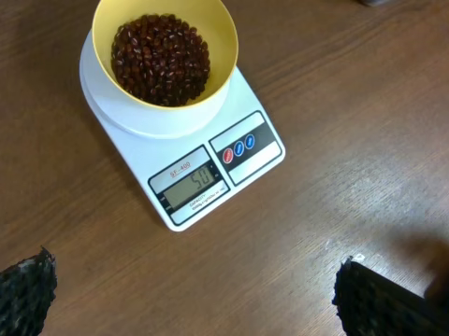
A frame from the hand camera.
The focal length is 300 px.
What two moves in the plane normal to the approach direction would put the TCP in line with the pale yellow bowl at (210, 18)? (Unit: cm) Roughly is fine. 1 centimetre to the right, 7 centimetres up
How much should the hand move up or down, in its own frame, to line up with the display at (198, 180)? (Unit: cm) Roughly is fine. 7 centimetres down
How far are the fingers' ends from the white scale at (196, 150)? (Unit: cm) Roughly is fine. 22 centimetres
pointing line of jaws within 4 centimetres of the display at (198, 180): nope
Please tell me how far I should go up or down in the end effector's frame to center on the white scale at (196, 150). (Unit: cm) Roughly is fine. 5 centimetres down
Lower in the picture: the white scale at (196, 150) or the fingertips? the fingertips
